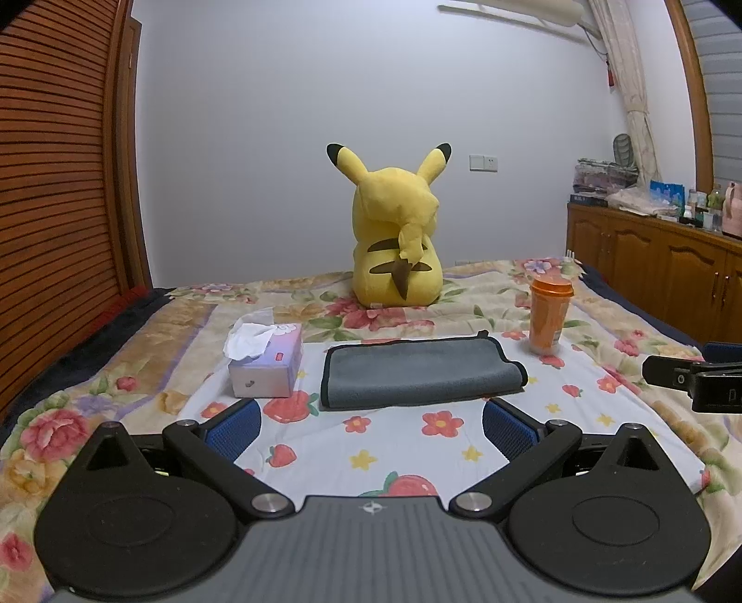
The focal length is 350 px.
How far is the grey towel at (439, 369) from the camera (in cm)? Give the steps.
Physical size ≈ 29.7 cm
Endpoints: (321, 381), (518, 361)
Size in pixels = √((518 - 321)² + (381 - 361)²) = 198 px
Depth = focal length · physical size / size in pixels = 350 · 29.7 / 198 = 52.5 cm
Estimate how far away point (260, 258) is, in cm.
179.2
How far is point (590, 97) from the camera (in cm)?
152.4
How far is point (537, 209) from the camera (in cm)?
181.7
